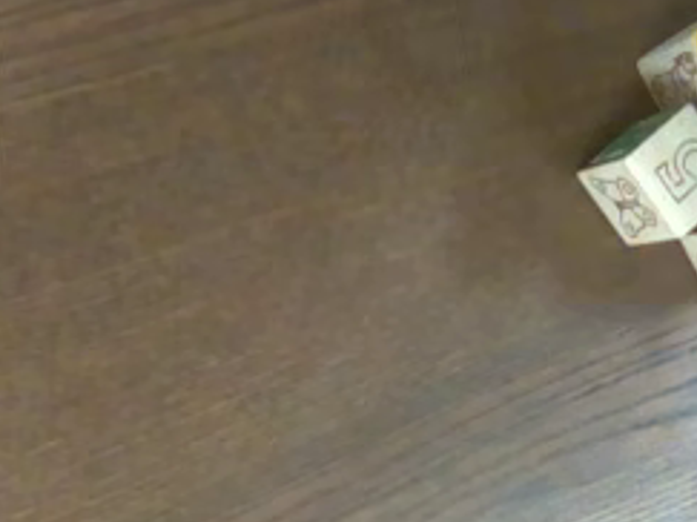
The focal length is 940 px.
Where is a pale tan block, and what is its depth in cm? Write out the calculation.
Location: (664, 176)
Edge pixels: (629, 132), (696, 222)
Apparent size = √((696 − 629)² + (222 − 132)²) = 112 px
True size ≈ 3.4 cm
Depth = focal length × true size / apparent size = 940 × 3.4 / 112 = 28.5 cm
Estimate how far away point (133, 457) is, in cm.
27.9
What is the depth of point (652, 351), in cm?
31.2
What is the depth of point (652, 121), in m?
0.29
